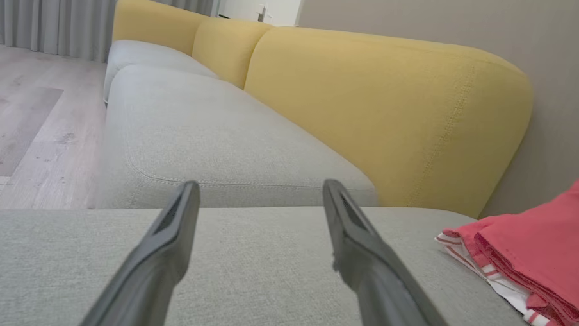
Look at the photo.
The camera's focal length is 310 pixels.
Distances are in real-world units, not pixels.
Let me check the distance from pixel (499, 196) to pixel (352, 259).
approximately 941 millimetres
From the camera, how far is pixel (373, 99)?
approximately 839 millimetres
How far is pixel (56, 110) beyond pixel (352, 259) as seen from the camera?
approximately 1387 millimetres
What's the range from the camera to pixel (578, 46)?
approximately 750 millimetres
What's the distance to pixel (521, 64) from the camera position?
approximately 846 millimetres
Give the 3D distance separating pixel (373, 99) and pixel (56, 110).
approximately 1542 millimetres
